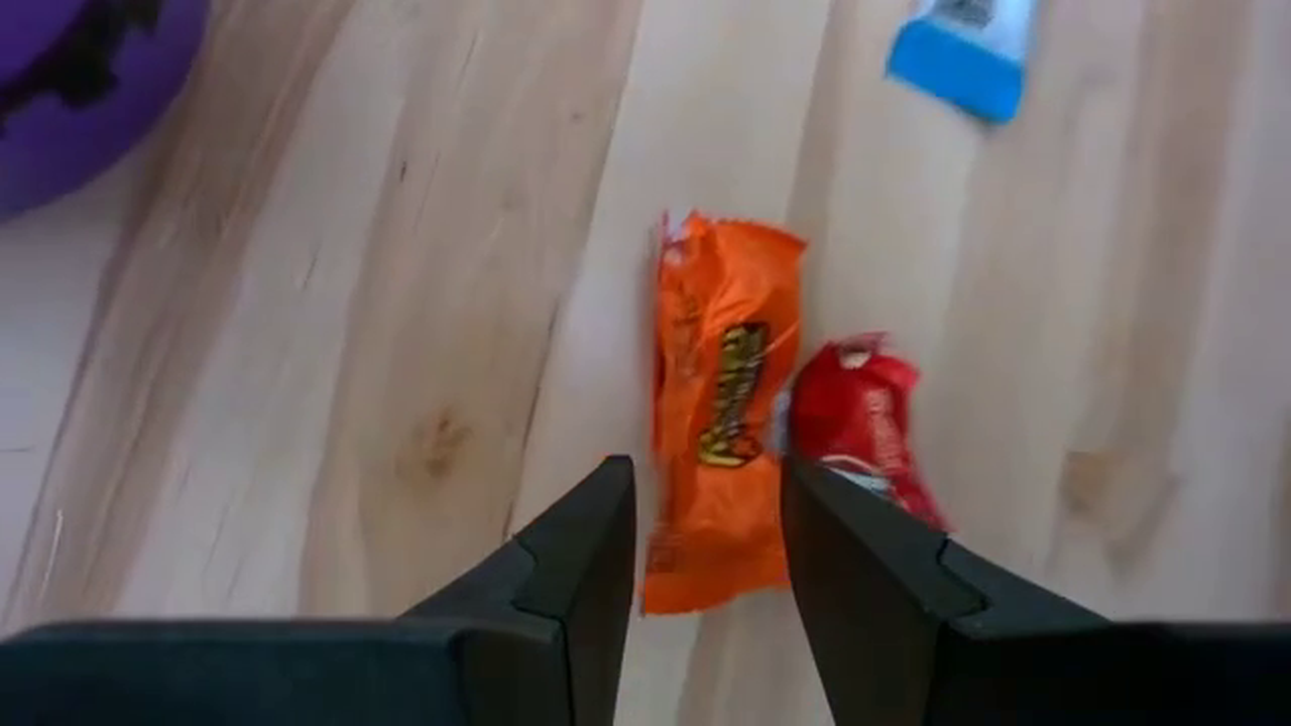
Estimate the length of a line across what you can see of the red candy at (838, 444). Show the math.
Real size ≈ 2.5 cm
Opposite edges: (790, 453), (911, 431)
Apparent size = √((911 − 790)² + (453 − 431)²) = 123 px
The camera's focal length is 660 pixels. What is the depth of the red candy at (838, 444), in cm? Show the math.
Distance from the camera = focal length × real size / apparent size = 660 × 2.5 / 123 = 13.4 cm
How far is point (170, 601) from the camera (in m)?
0.122
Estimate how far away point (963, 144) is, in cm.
16.1
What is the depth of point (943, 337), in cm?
16.0
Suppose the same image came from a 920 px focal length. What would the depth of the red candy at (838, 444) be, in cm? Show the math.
Distance from the camera = focal length × real size / apparent size = 920 × 2.5 / 123 = 18.7 cm
